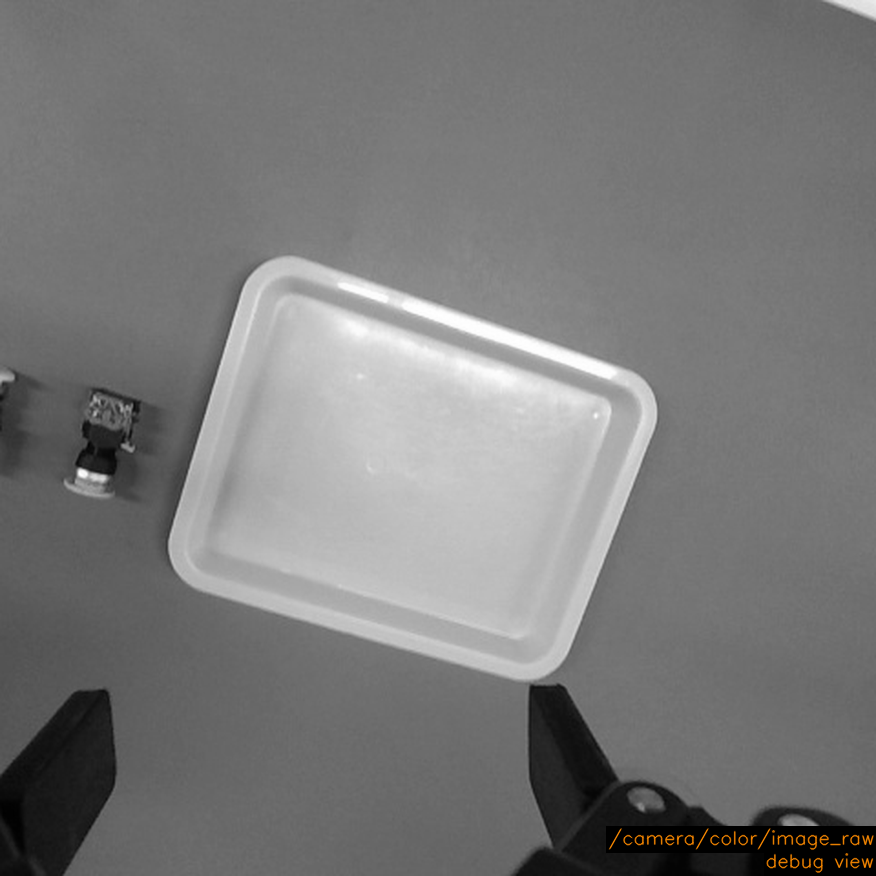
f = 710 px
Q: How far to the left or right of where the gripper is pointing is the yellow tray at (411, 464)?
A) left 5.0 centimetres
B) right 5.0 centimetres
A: B
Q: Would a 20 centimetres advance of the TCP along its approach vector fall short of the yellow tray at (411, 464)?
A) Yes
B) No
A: A
